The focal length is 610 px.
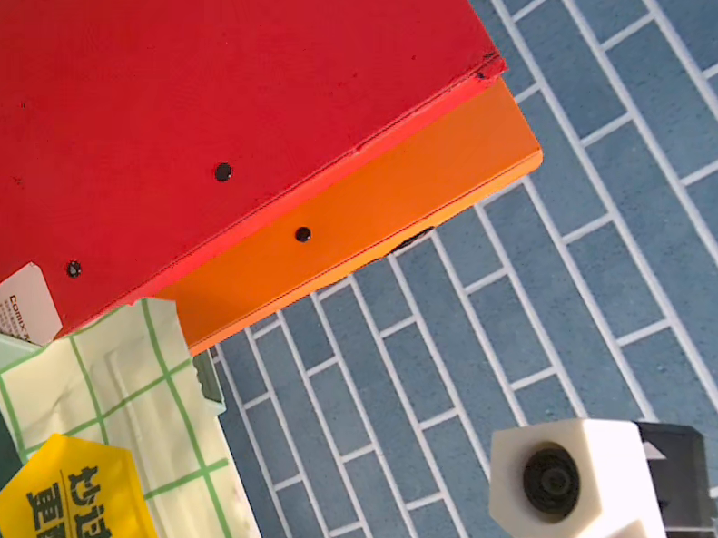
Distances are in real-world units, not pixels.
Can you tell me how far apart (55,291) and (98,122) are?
82 mm

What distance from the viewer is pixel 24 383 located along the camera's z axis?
0.128 m

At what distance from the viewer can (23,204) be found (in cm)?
29.6

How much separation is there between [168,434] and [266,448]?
22.31 inches

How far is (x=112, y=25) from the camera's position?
0.311 m

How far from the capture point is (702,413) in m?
0.575

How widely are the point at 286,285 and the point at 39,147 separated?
0.501 feet

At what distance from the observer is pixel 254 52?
0.298 m

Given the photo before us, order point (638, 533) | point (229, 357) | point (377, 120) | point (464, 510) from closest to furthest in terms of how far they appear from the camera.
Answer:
point (638, 533) < point (377, 120) < point (464, 510) < point (229, 357)

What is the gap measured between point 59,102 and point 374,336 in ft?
1.344

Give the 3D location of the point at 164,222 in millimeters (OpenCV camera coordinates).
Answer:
(-91, -22, 286)

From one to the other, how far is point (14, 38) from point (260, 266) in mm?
178

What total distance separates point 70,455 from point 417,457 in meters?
0.532

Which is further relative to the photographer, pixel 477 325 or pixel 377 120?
pixel 477 325

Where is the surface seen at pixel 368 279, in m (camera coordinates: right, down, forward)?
(0.004, 0.013, 0.660)

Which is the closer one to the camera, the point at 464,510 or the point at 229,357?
the point at 464,510

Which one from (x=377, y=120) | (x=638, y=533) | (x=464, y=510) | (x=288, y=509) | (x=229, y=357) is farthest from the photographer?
(x=229, y=357)

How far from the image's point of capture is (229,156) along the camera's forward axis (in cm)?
28.9

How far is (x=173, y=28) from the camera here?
30.6 cm

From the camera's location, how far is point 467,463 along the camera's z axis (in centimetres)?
61.1

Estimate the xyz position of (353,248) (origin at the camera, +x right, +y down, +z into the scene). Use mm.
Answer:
(-6, -9, 358)

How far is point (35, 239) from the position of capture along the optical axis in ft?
0.957

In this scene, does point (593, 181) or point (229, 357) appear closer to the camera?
point (593, 181)
